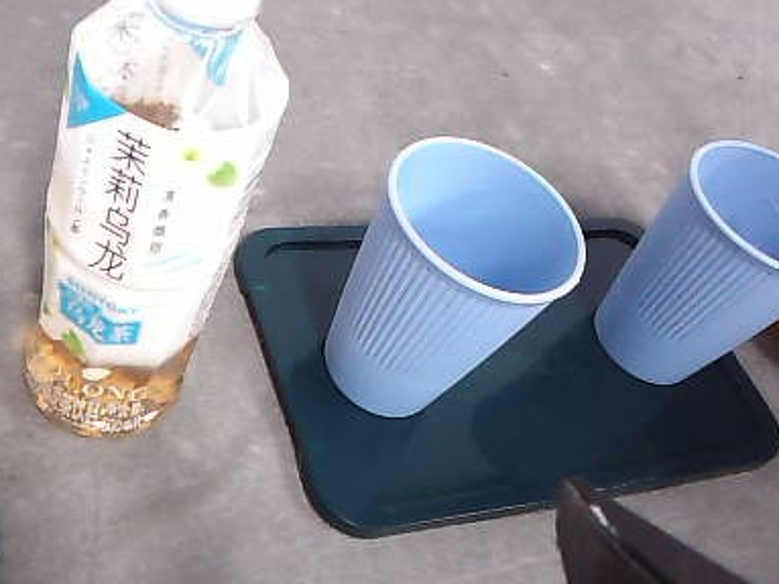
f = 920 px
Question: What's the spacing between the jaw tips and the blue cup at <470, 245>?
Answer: 296 mm.

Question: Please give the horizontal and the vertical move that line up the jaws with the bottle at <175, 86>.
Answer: 28 mm to the left and 37 mm up.

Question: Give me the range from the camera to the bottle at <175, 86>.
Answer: 243 mm.

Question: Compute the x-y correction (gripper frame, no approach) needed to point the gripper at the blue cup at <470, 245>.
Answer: 82 mm to the right and 51 mm down.

